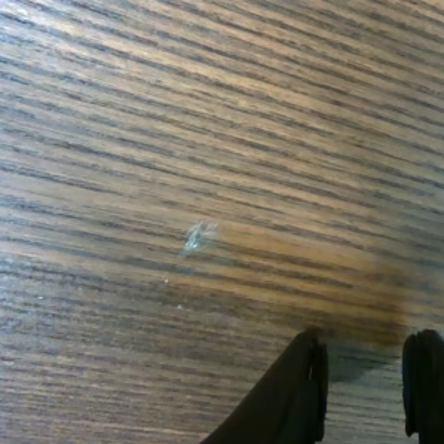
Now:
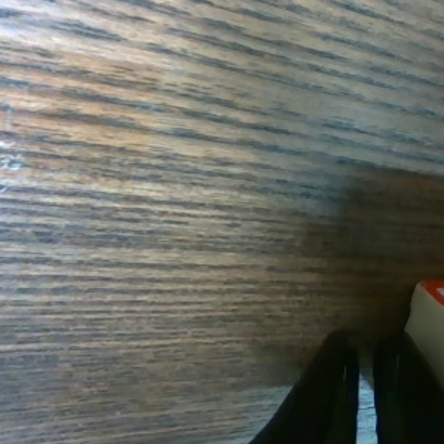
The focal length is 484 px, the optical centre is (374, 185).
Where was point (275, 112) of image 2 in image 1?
out of view
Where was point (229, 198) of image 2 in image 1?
out of view
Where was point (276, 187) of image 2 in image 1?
out of view
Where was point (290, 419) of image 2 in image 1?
on the gripper
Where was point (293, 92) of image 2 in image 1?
out of view
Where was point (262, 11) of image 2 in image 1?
out of view
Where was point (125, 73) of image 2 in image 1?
out of view
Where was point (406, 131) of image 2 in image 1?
out of view
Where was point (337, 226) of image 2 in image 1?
out of view
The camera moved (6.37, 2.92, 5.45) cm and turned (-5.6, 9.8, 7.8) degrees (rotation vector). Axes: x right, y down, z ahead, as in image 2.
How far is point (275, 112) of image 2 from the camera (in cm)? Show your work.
Same point in image 1: out of view, so can't triangulate
Depth ~ 7.7 cm
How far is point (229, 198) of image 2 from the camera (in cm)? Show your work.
Same point in image 1: out of view, so can't triangulate
Depth ~ 7.8 cm
